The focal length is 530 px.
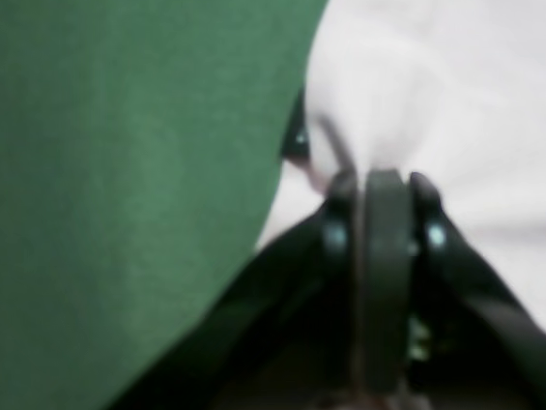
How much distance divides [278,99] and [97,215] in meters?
0.052

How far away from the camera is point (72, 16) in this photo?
155 millimetres

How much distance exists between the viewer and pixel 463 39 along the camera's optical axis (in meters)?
0.121

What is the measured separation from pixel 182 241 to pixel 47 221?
1.38 inches

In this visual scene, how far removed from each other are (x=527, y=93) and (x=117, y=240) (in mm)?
102

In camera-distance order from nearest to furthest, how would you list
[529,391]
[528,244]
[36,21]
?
[529,391] → [528,244] → [36,21]

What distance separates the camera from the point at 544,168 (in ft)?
0.346

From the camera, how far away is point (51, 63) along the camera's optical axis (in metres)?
0.153

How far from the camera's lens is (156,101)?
14.1cm

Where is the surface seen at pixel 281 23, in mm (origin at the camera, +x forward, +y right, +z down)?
(138, 3, -46)

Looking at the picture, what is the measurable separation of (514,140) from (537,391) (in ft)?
0.220

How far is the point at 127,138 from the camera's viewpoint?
0.140 meters

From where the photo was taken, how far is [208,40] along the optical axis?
0.142 metres

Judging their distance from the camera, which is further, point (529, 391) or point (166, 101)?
point (166, 101)

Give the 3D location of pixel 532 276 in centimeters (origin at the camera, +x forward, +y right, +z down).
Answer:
(10.2, 5.5, 1.5)

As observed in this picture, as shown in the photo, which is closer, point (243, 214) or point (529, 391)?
point (529, 391)

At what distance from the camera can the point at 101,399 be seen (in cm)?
12.3

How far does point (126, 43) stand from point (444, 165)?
89mm

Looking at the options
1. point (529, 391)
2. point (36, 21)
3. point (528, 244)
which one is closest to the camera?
point (529, 391)

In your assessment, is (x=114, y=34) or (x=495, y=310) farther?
(x=114, y=34)

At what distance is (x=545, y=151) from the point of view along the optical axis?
4.20 inches

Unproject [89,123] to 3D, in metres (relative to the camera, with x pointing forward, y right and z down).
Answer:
(0.145, -0.045, -0.020)
